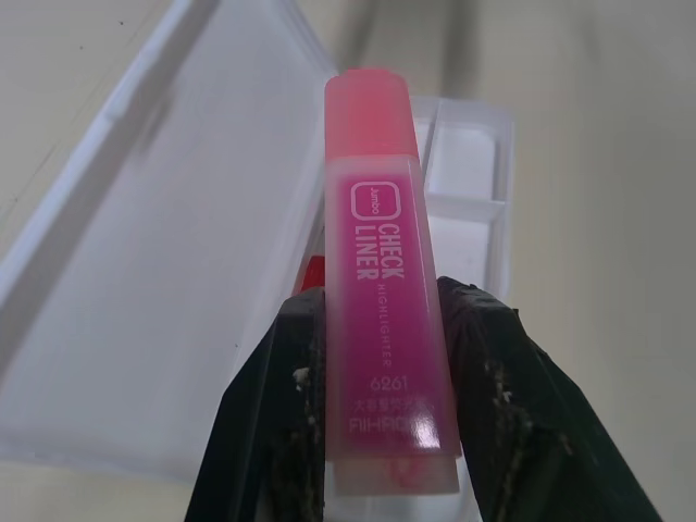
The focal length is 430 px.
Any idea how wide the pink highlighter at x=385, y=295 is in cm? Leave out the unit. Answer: 2.4
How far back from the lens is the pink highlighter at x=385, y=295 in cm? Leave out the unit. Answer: 9.2
